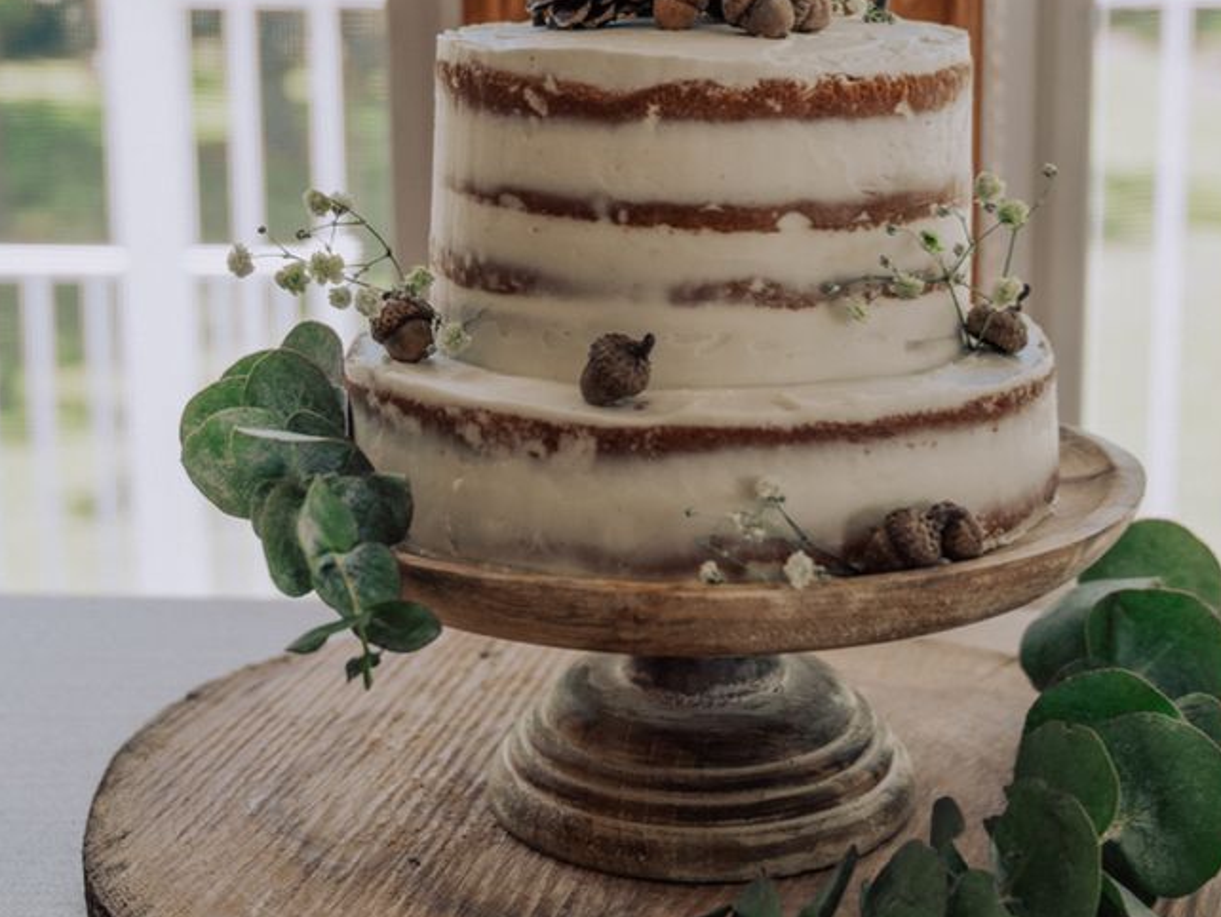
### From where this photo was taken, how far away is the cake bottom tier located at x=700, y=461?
0.965 m

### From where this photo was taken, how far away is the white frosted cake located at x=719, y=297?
0.990 m

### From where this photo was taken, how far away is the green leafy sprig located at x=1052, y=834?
0.963 m

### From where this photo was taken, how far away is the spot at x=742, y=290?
0.991 m

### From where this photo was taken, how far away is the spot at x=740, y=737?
1.064 m

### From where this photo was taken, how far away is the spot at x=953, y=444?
0.999 m

